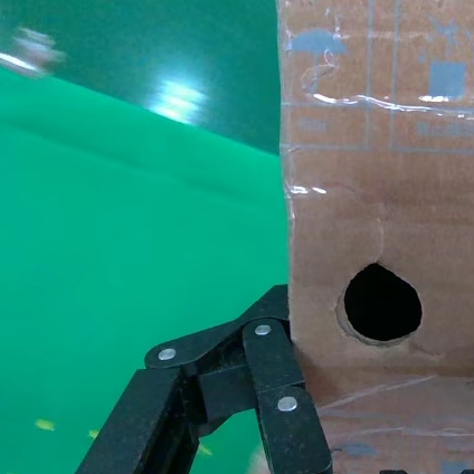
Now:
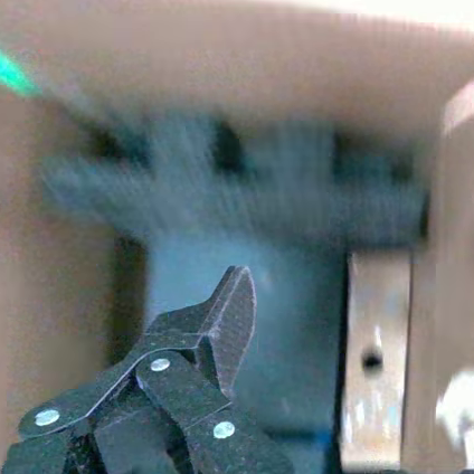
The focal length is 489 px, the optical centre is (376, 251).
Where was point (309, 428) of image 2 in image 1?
out of view
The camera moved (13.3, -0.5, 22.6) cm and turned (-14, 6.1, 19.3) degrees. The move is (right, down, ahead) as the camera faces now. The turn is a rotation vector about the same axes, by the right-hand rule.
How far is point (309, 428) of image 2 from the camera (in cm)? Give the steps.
Match in image 1: out of view, so can't triangulate
Depth by eye ≈ 39.7 cm
